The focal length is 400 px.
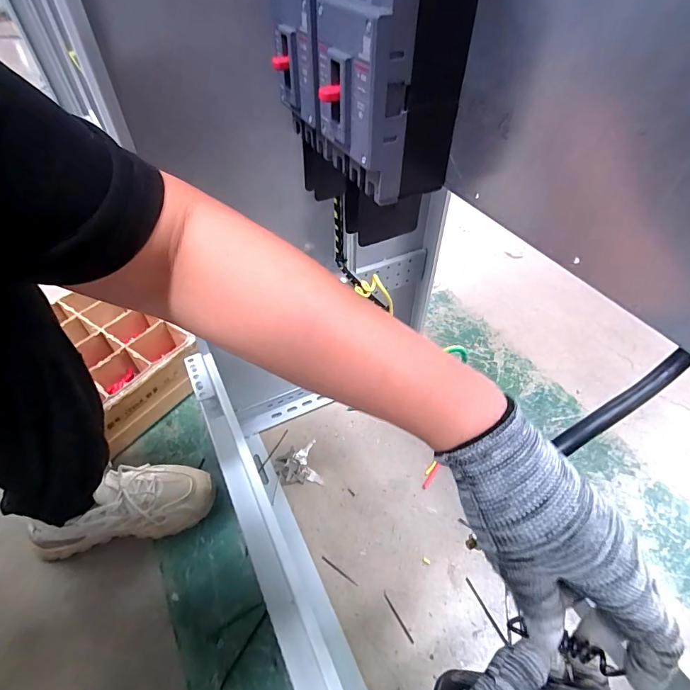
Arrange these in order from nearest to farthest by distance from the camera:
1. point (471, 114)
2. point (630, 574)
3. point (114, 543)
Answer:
point (630, 574) < point (471, 114) < point (114, 543)

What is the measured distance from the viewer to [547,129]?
0.222m

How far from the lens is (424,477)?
647 millimetres

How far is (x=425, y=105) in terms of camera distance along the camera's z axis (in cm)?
24.9

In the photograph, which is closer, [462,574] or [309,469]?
[462,574]

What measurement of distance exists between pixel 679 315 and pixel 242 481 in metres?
0.413

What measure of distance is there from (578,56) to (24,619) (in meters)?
0.782

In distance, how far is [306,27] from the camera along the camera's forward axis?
27.4 cm

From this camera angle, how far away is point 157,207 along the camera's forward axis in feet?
0.780

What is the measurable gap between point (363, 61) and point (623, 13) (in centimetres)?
12.3

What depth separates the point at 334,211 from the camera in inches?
18.97

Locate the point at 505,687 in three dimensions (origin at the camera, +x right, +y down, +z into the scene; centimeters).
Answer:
(8.8, 18.8, 21.9)

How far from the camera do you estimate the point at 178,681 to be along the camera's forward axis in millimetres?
474

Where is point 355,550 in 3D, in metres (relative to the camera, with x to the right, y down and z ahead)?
(0.015, 0.296, 0.578)

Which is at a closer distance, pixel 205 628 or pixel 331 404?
pixel 205 628

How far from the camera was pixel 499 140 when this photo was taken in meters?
0.243

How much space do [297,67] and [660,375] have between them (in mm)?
338

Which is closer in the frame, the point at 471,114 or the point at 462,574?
the point at 471,114

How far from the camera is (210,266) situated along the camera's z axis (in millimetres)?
233

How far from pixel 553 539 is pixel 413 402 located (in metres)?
0.090

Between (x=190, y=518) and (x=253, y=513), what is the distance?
0.208 meters

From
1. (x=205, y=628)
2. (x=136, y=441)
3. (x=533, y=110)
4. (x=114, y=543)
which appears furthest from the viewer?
(x=136, y=441)

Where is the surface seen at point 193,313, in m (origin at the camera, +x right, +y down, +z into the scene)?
(-0.098, -0.020, 0.260)
